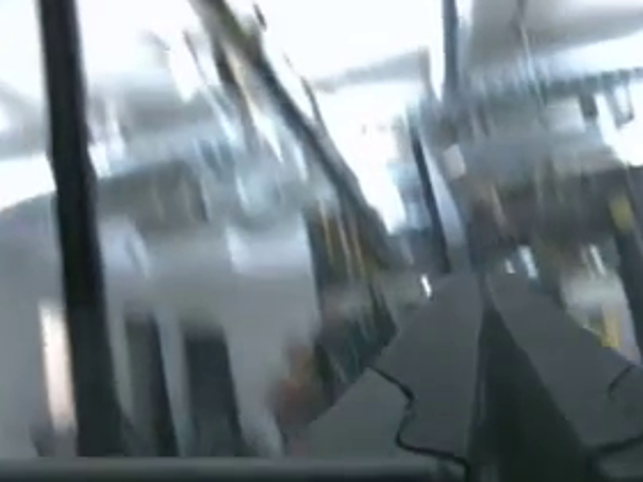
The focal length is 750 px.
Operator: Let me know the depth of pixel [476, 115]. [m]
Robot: 4.26 m
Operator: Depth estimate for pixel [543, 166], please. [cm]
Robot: 416 cm
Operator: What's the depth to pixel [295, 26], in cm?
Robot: 349 cm
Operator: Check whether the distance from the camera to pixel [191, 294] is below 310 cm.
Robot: Nope
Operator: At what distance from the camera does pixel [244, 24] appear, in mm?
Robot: 2914 mm
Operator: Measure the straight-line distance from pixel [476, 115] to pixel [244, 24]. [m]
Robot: 1.81 m
